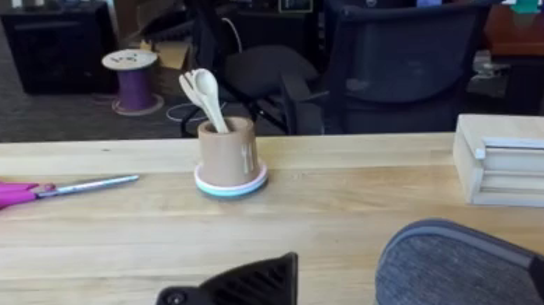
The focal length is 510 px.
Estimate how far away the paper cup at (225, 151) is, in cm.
53.8
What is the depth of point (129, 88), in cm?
315.0
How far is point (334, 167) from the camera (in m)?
0.604
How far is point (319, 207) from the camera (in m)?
0.535
